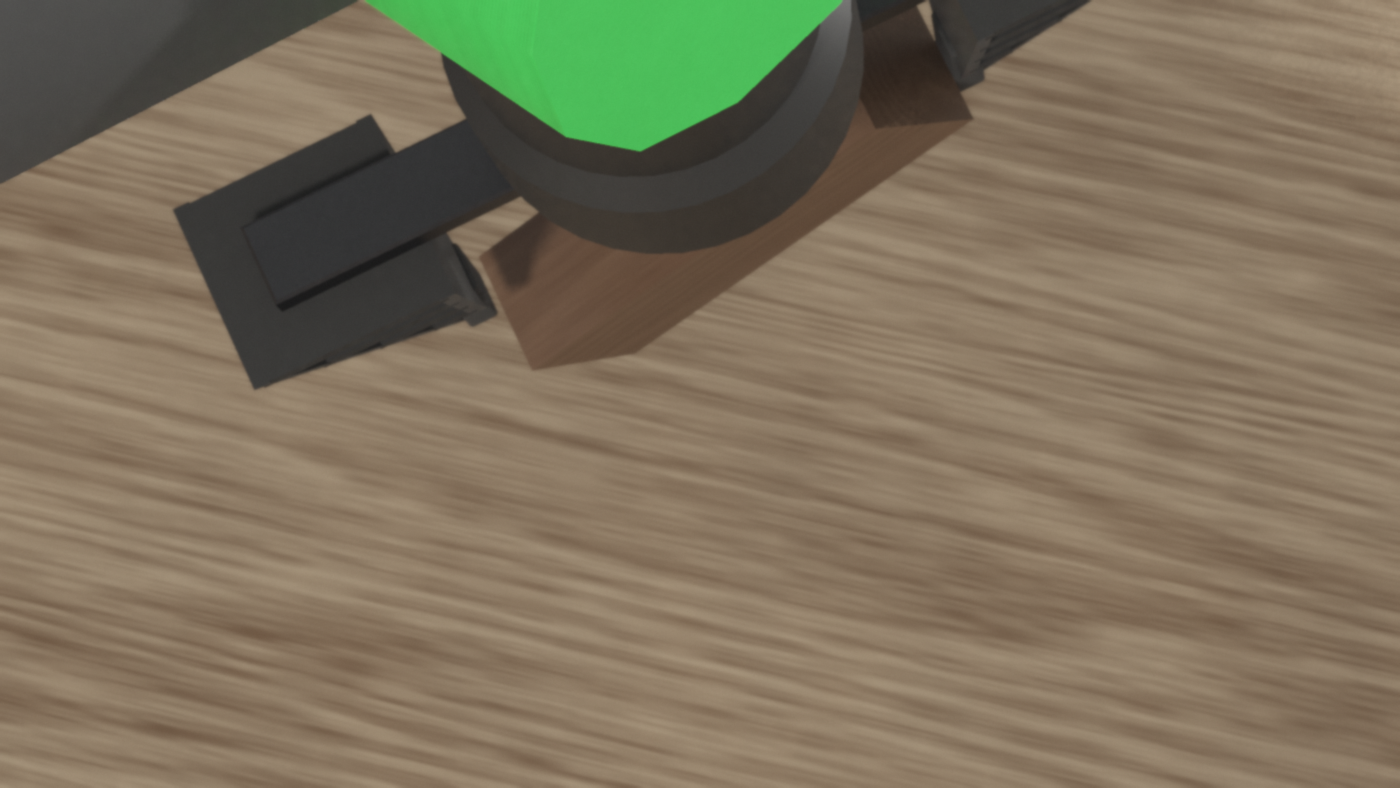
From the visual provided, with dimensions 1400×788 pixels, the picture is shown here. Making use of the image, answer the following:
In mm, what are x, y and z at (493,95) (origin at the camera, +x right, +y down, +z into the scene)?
(-26, -38, 515)

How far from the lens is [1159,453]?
926 mm

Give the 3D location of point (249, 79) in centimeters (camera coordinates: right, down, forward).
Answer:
(-11.1, -7.7, 98.8)

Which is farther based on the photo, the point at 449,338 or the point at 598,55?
the point at 449,338

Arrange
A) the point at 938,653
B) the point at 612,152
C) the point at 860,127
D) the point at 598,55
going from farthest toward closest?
the point at 938,653 → the point at 860,127 → the point at 612,152 → the point at 598,55

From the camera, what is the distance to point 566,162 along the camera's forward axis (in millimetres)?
535

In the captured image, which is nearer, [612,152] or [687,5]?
[687,5]

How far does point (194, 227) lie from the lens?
1.926 feet

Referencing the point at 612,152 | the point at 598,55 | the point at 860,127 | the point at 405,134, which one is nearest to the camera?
the point at 598,55

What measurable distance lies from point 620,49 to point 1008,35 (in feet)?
0.712

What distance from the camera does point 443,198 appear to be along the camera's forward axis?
578mm

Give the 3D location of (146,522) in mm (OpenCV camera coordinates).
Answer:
(-126, 29, 917)

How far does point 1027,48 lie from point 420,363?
173 millimetres

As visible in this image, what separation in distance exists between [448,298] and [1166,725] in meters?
0.345

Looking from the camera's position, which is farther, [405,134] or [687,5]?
[405,134]

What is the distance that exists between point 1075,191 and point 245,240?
1.357ft

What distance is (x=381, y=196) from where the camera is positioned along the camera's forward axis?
57.9 cm

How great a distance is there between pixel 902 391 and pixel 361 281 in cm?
36.6

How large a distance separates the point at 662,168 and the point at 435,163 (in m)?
0.057

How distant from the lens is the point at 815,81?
541 millimetres

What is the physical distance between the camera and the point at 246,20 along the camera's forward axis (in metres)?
0.367

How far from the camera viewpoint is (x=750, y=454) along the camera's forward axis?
0.927 m

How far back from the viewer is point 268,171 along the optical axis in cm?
58.7
